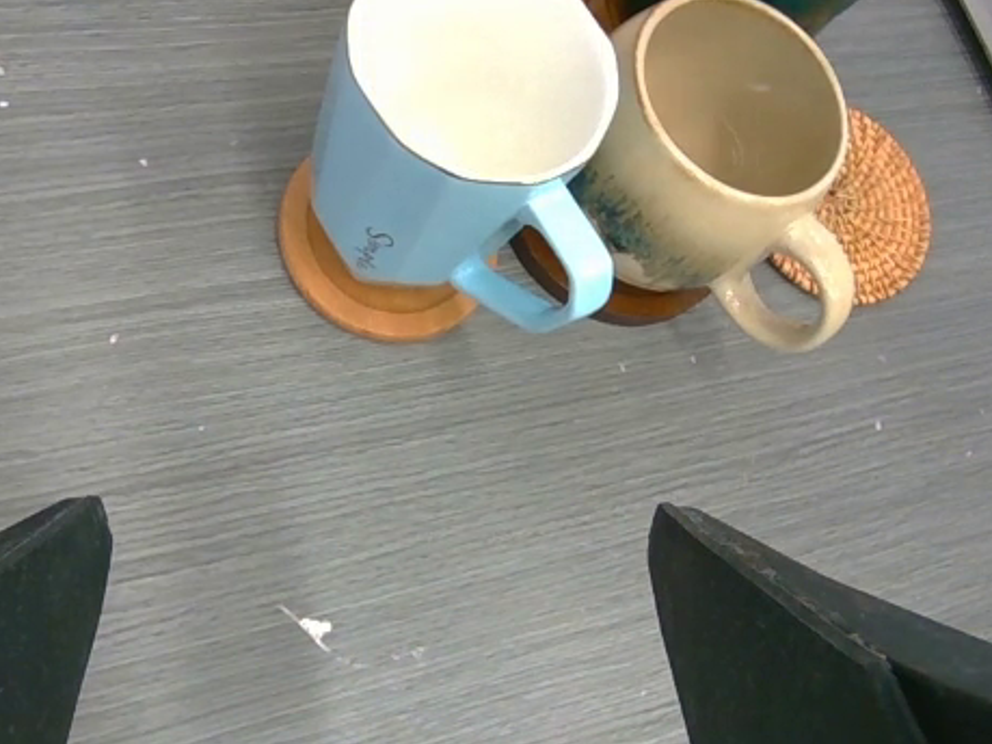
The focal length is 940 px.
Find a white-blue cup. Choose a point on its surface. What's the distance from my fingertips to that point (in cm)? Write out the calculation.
Where the fingertips would meet: pixel (372, 518), depth ≈ 14.9 cm
White-blue cup: pixel (472, 68), depth ≈ 26.9 cm
Ahead = object depth − fingertip depth = 26.9 − 14.9 = 12.0 cm
Right of the fingertips ≈ 2.6 cm
Down from the fingertips ≈ -11.5 cm
Straight-line distance = √(ahead² + right² + down²) = √(12.0² + 2.6² + (-11.5)²) = 16.8 cm
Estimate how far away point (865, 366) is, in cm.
42.4
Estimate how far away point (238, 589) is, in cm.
32.9
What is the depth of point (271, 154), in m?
0.376
